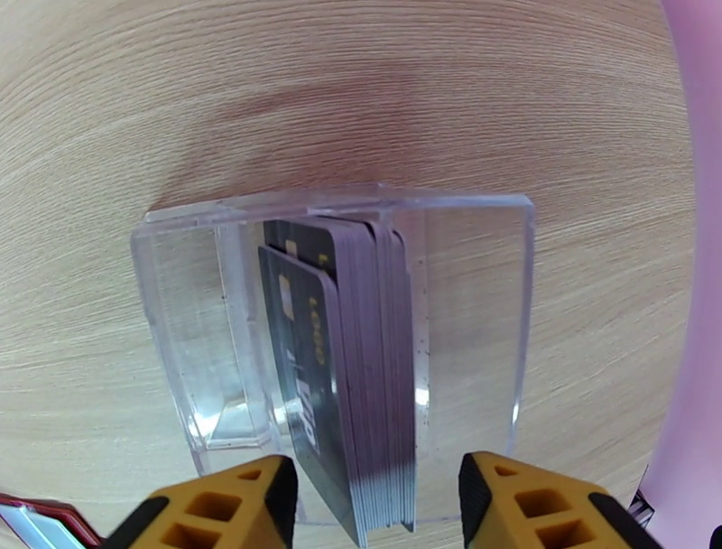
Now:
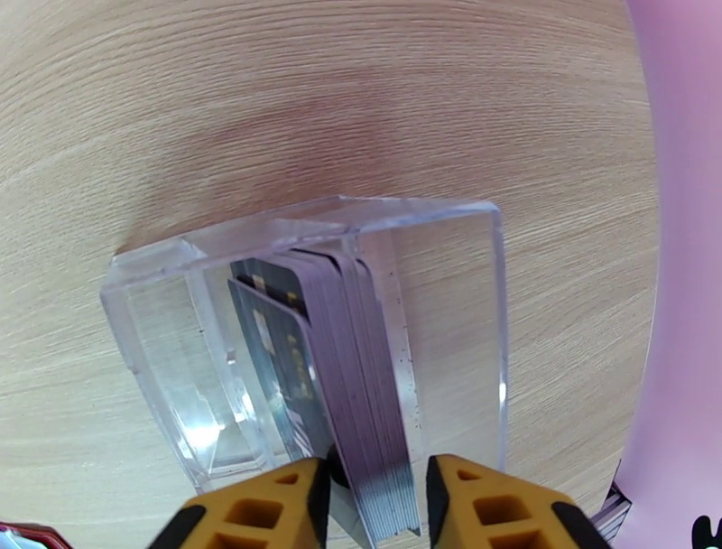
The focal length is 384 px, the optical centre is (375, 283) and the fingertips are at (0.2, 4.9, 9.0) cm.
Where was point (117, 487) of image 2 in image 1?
[149, 464]
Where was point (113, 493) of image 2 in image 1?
[144, 470]
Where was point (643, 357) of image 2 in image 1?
[677, 358]
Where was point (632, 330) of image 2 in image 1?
[668, 329]
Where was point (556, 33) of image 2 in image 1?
[602, 37]
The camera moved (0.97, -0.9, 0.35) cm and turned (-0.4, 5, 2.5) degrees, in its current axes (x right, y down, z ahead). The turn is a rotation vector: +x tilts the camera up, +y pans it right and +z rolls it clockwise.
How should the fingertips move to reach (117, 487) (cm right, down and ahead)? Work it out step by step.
Match in image 1: (149, 464)
Lens distortion: small
Without the rotation = (149, 464) rotated by (0.4, -5, -2.5) degrees = (111, 482)
Disparity in x = 111 - 117 = -6 px, too small to triangulate
Depth by eye ~ 13.7 cm
Right of the camera ~ -13.3 cm
Down from the camera ~ 10.5 cm
Offset = (right, down, depth) - fingertips = (-13.3, 10.5, 13.7) - (0.2, 4.9, 9.0) = (-13.5, 5.6, 4.7) cm
If I closed now, would that point be between the fingertips? no
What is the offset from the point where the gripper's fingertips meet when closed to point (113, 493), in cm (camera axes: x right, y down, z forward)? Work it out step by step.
Match in image 1: (144, 470)
Lens distortion: small
Without the rotation = (144, 470) rotated by (0.4, -5, -2.5) degrees = (106, 489)
Disparity in x = 106 - 113 = -7 px, too small to triangulate
Depth by eye ~ 13.7 cm
Right of the camera ~ -13.9 cm
Down from the camera ~ 11.1 cm
Offset = (right, down, depth) - fingertips = (-13.9, 11.1, 13.7) - (0.2, 4.9, 9.0) = (-14.1, 6.2, 4.7) cm
If I closed now, would that point be between the fingertips? no
